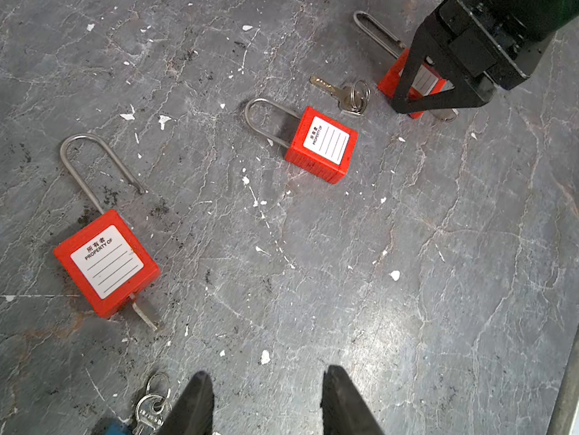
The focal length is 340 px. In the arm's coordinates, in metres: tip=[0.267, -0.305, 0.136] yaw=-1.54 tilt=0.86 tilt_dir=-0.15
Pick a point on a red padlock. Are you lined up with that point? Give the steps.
Red padlock: at (324, 140)
Going straight down, the gripper lands at: (223, 366)
Gap right in the picture ≈ 0.065 m
Gap up in the picture ≈ 0.143 m
Picture right, in the arm's axes = (cos(yaw), sin(yaw)) = (cos(-1.54), sin(-1.54)) = (0.031, -1.000)
Picture up, in the arm's axes = (-sin(yaw), cos(yaw)) = (1.000, 0.031)
Move = gap right × picture right + gap up × picture up = 0.065 × (0.031, -1.000) + 0.143 × (1.000, 0.031) = (0.145, -0.061) m
New position = tip + move = (0.267, -0.305) + (0.145, -0.061) = (0.412, -0.366) m
Distance to move = √(0.145² + (-0.061)²) = 0.157 m
Lined up (within 0.02 m)? 0.157 ≥ 0.02, so no
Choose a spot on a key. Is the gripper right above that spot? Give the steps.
Key: at (351, 95)
Going straight down, the gripper lands at: (223, 366)
Gap right in the picture ≈ 0.100 m
Gap up in the picture ≈ 0.200 m
Picture right, in the arm's axes = (cos(yaw), sin(yaw)) = (cos(-1.54), sin(-1.54)) = (0.031, -1.000)
Picture up, in the arm's axes = (-sin(yaw), cos(yaw)) = (1.000, 0.031)
Move = gap right × picture right + gap up × picture up = 0.100 × (0.031, -1.000) + 0.200 × (1.000, 0.031) = (0.203, -0.094) m
New position = tip + move = (0.267, -0.305) + (0.203, -0.094) = (0.470, -0.399) m
Distance to move = √(0.203² + (-0.094)²) = 0.224 m
Lined up (within 0.02 m)? 0.224 ≥ 0.02, so no
